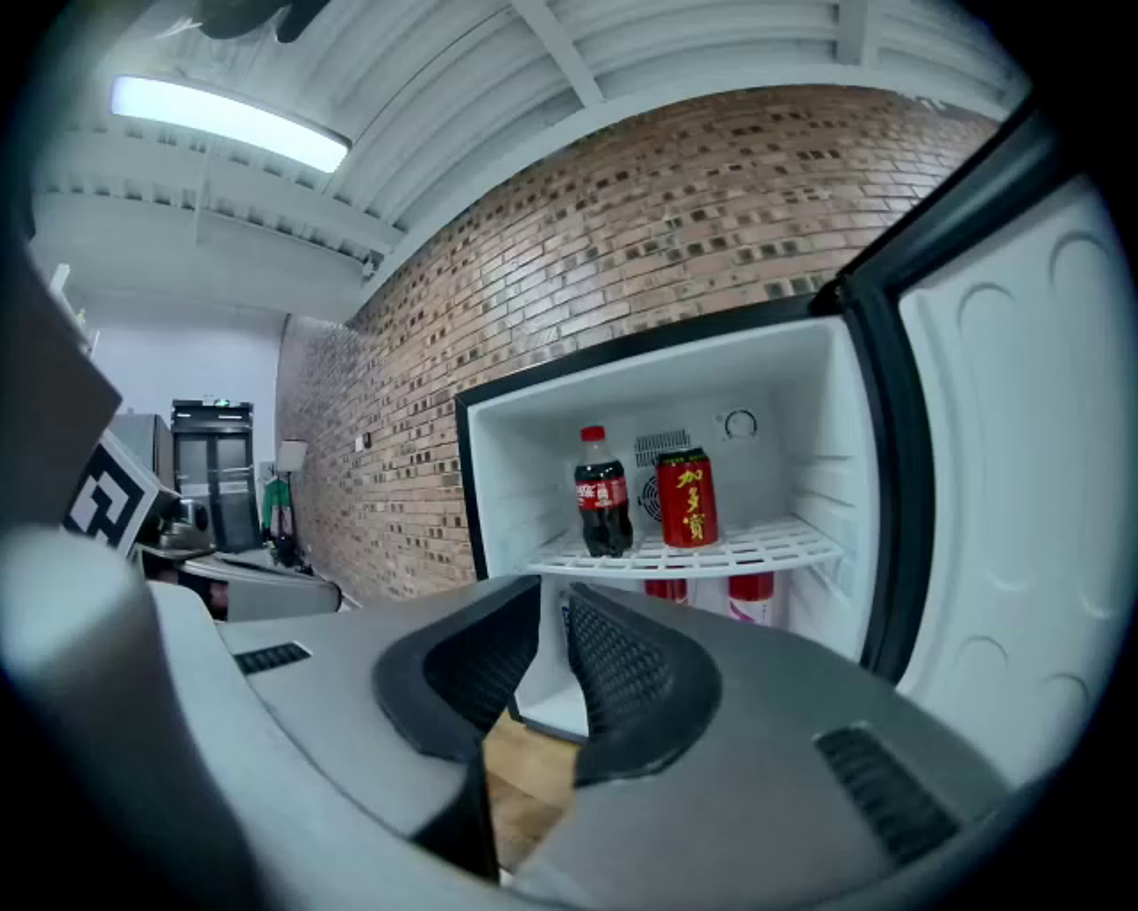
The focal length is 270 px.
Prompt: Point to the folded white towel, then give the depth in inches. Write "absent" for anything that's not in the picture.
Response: absent

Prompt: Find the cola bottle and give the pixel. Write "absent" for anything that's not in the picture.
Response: (601, 491)

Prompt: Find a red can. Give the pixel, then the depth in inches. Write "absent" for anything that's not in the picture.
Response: (685, 499), 10.8 in

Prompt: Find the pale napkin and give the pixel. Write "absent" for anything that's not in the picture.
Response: absent

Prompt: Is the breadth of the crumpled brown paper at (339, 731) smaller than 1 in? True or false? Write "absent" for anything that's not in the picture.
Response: absent

